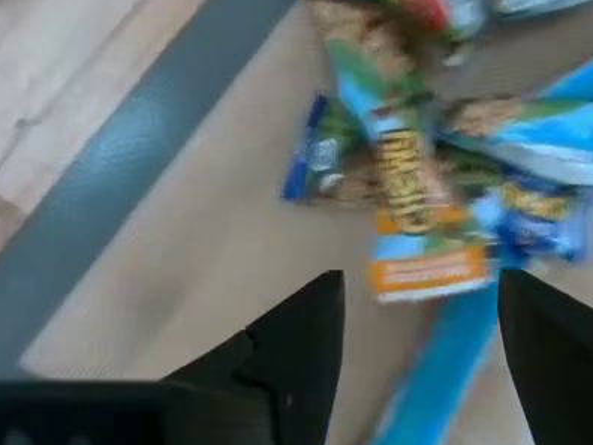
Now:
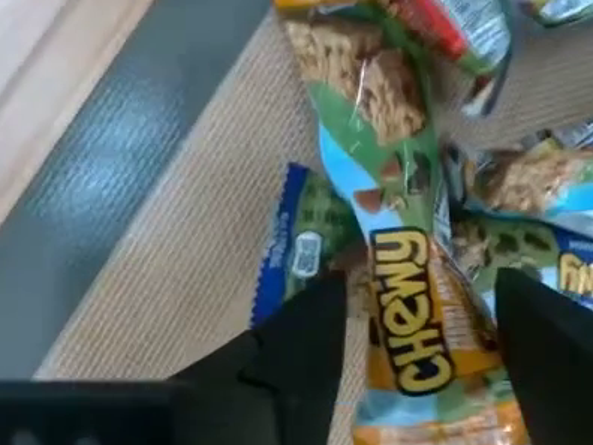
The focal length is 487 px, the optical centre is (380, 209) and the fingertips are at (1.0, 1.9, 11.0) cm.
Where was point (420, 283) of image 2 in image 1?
[414, 163]
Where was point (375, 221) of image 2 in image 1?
[382, 125]
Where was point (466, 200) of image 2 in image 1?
[441, 130]
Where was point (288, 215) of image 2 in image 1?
[311, 129]
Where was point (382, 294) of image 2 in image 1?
[386, 170]
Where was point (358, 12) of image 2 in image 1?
out of view
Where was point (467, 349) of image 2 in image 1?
[443, 207]
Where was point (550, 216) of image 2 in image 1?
[496, 144]
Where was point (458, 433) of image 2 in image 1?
[437, 267]
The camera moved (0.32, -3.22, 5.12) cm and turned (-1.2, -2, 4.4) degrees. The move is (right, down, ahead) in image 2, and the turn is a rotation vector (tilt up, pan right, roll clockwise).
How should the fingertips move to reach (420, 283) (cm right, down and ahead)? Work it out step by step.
In image 1: (414, 163)
Lens distortion: small
Without the rotation = (414, 163) rotated by (1.2, 2, -4.4) degrees = (427, 149)
Parallax in y = 149 - 283 = -134 px
Pixels from centre = 149 - 209 = -60 px
Depth = (focal length * move down - pixels from centre * move ahead) / parallax = (487 * (-3.22) - (-60) * 5.12) / (-134) = (-1568.14 - (-307.2)) / (-134) = -1260.94 / (-134) = 9.4 cm
Right of the camera = (x - centre x) * depth / focal length = (420 - 380) * 9.4 / 487 = 0.8 cm
Down from the camera = (y - centre y) * depth / focal length = (283 - 209) * 9.4 / 487 = 1.4 cm
From the fingertips = (right, down, depth) - fingertips = (0.8, 1.4, 9.4) - (1.0, 1.9, 11.0) = (-0.2, -0.5, -1.6) cm
Between the fingers? yes
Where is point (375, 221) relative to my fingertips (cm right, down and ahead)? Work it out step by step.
In image 1: (382, 125)
Lens distortion: small
Without the rotation = (382, 125) rotated by (1.2, 2, -4.4) degrees = (392, 114)
Parallax in y = 114 - 221 = -107 px
Pixels from centre = 114 - 209 = -95 px
Depth = (focal length * move down - pixels from centre * move ahead) / parallax = (487 * (-3.22) - (-95) * 5.12) / (-107) = (-1568.14 - (-486.4)) / (-107) = -1081.74 / (-107) = 10.1 cm
Right of the camera = (x - centre x) * depth / focal length = (375 - 380) * 10.1 / 487 = -0.1 cm
Down from the camera = (y - centre y) * depth / focal length = (221 - 209) * 10.1 / 487 = 0.2 cm
From the fingertips = (right, down, depth) - fingertips = (-0.1, 0.2, 10.1) - (1.0, 1.9, 11.0) = (-1.1, -1.7, -0.9) cm
Between the fingers? no
